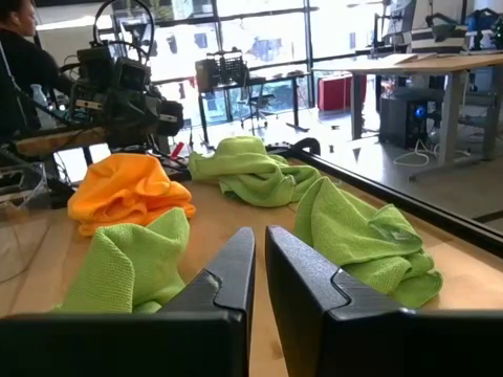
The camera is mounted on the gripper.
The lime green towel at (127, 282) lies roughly 16.8 centimeters from the fingertips.
